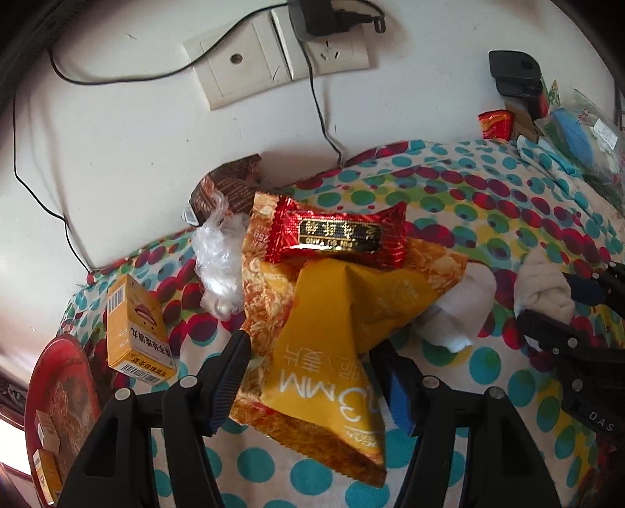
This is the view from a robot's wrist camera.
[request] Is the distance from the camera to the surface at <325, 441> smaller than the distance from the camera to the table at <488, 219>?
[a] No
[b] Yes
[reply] [b] Yes
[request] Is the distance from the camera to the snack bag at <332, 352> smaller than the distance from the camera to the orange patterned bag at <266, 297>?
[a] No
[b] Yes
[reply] [b] Yes
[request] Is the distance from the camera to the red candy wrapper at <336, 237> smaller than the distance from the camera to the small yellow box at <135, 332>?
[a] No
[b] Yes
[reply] [b] Yes
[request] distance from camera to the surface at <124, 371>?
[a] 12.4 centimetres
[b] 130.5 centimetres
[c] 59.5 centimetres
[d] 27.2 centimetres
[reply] [a] 12.4 centimetres
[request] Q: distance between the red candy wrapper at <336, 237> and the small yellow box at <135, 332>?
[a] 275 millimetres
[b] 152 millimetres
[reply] [b] 152 millimetres
